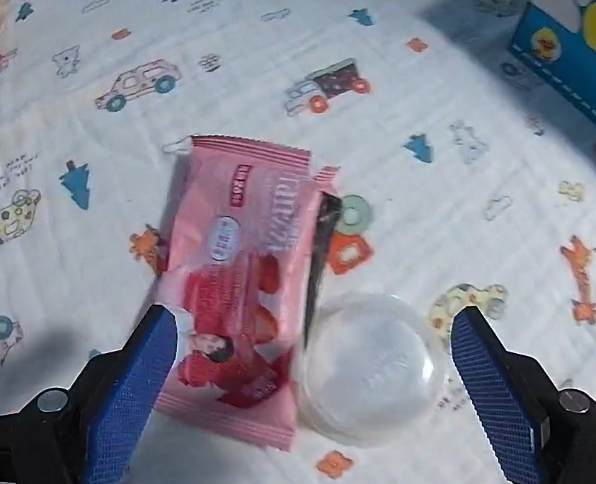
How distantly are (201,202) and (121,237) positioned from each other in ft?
0.153

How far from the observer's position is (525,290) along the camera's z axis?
0.201 m

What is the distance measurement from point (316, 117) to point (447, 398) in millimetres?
161

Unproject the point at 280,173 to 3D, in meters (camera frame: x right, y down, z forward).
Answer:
(-0.008, -0.030, 0.193)

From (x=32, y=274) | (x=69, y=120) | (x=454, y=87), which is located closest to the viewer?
(x=32, y=274)

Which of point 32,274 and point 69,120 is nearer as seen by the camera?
point 32,274

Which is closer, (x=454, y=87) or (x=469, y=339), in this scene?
(x=469, y=339)

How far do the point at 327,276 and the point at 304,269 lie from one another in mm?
24

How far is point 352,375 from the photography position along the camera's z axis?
0.186 metres

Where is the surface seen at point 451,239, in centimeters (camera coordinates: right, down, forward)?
(7.7, 0.0, 21.1)

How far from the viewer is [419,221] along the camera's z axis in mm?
214

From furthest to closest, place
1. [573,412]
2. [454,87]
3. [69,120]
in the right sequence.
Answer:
[454,87] > [69,120] > [573,412]

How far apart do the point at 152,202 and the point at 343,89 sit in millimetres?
125

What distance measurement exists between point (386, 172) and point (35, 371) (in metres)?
0.205

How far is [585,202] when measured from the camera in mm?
221

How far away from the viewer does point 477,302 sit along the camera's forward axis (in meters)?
0.199

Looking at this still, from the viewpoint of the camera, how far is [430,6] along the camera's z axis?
0.278 meters

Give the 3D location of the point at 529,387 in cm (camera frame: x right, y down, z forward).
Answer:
(4.9, 3.2, 8.0)

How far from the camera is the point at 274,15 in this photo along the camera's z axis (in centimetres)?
26.5

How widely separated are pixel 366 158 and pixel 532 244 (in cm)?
10.2

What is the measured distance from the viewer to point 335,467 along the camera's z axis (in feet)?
0.560

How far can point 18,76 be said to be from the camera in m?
0.240

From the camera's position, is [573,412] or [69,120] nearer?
[573,412]
